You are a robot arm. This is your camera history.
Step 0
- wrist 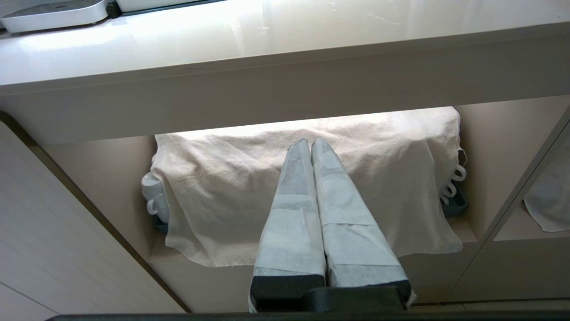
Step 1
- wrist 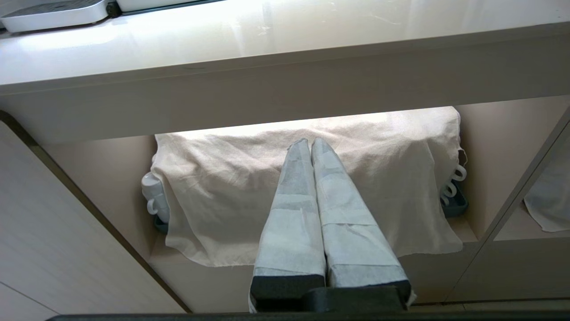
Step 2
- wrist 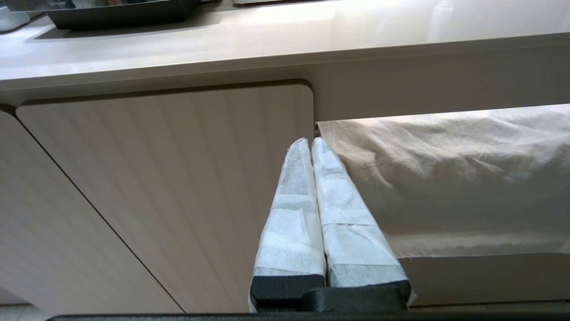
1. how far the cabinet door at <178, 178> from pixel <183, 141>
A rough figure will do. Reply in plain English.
That's roughly 8 cm.
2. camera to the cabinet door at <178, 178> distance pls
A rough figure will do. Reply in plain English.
I'd say 47 cm.
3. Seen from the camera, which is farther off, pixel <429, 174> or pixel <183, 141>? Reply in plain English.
Pixel <429, 174>, it's more distant.
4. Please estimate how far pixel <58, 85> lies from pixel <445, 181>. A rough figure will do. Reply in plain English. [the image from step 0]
About 73 cm.
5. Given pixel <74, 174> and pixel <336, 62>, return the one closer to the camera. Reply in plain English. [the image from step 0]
The closer one is pixel <336, 62>.
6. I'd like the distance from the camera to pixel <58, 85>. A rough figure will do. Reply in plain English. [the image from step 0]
Pixel <58, 85> sits about 37 cm away.
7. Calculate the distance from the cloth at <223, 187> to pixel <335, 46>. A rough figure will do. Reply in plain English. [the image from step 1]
The distance is about 44 cm.
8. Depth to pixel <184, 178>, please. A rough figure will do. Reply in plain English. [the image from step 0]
It's roughly 68 cm from the lens.
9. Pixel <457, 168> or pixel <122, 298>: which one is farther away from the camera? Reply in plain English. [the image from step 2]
Pixel <122, 298> is deeper.
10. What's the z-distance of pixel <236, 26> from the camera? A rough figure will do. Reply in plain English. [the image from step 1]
44 cm.
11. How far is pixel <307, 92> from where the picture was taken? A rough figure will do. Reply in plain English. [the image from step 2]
37 cm.
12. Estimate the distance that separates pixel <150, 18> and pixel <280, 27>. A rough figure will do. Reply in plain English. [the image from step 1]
roughly 27 cm
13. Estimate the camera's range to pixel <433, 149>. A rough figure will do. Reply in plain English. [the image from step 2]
The camera is 66 cm from pixel <433, 149>.
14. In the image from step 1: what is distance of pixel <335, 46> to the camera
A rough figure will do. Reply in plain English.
Pixel <335, 46> sits about 34 cm away.
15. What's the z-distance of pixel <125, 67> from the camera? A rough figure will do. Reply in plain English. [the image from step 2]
Estimated at 35 cm.
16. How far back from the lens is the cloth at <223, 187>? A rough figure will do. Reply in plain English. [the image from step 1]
69 cm or so.
